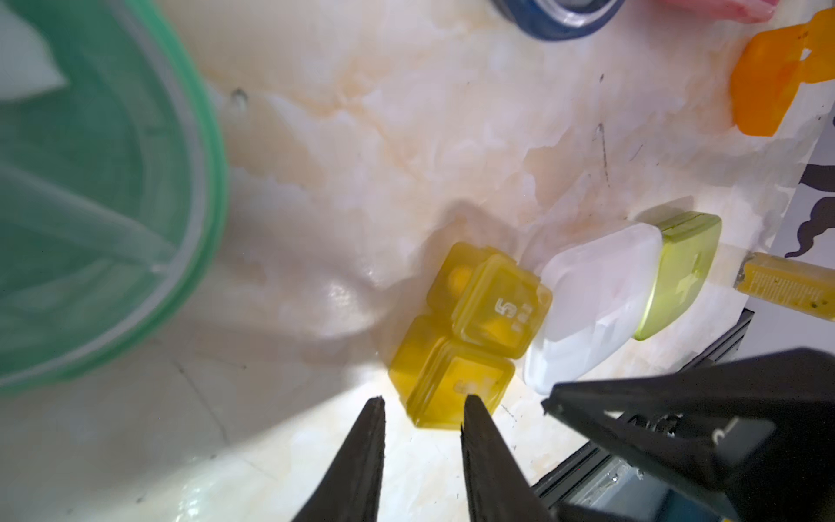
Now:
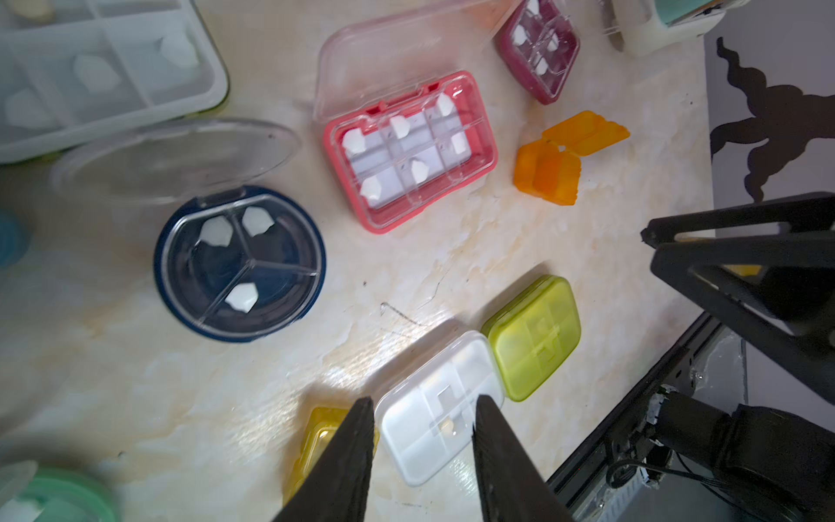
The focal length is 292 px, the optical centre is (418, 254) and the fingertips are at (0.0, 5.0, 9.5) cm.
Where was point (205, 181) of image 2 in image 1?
out of view
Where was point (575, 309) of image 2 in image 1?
[710, 263]
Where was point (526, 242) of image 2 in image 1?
[702, 160]
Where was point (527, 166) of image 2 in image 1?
[757, 61]
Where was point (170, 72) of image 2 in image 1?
out of view
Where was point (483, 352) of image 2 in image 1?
[659, 256]
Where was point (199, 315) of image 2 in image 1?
out of view
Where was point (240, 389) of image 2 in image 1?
[436, 116]
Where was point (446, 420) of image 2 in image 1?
[600, 326]
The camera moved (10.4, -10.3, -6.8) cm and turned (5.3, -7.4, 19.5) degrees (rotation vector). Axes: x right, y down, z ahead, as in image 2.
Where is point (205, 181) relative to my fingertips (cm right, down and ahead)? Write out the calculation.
Same point in image 1: out of view, so can't triangulate
Depth by eye: about 14.9 cm
Right of the camera: about -10.9 cm
Down from the camera: about -3.5 cm
Offset = (right, down, depth) - fingertips = (-10.9, -3.5, 14.9) - (0.0, 5.0, 9.5) = (-10.9, -8.5, 5.4) cm
Is that point where the fingertips would close? no
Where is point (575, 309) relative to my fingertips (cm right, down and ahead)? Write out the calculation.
Same point in image 1: (710, 263)
Lens distortion: small
With the camera's turn undone = (710, 263) rotated by (-5.3, 7.4, -19.5) degrees = (781, 174)
Disparity in x = 781 - 575 = 206 px
Pixels from centre = 781 - 418 = 363 px
Depth = (focal length * move right - pixels from centre * move ahead) / disparity = (292 * 10.4 - 363 * (-6.8)) / 206 = (3036.8 - (-2468.4)) / 206 = 5505.2 / 206 = 26.7 cm
Right of the camera: about 14.3 cm
Down from the camera: about 4.8 cm
Offset = (right, down, depth) - fingertips = (14.3, 4.8, 26.7) - (0.0, 5.0, 9.5) = (14.3, -0.2, 17.2) cm
Is that point where the fingertips would close? no
